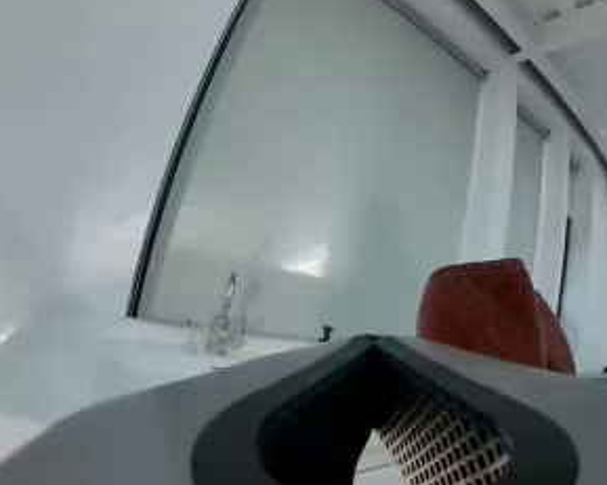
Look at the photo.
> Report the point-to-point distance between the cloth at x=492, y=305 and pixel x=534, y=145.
9.7 ft
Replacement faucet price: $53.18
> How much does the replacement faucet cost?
$53.18
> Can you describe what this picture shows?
A gripper with a mesh-like pad is in the foreground of a white room, with a shiny metal faucet, a reddish-brown object and tall panels beyond it.
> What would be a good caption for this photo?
A gripper's view of a bright white room with a faucet.
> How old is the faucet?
Can't tell from the photo.
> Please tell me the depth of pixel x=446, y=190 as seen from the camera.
5.5 ft
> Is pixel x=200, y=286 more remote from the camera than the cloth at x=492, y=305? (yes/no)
yes
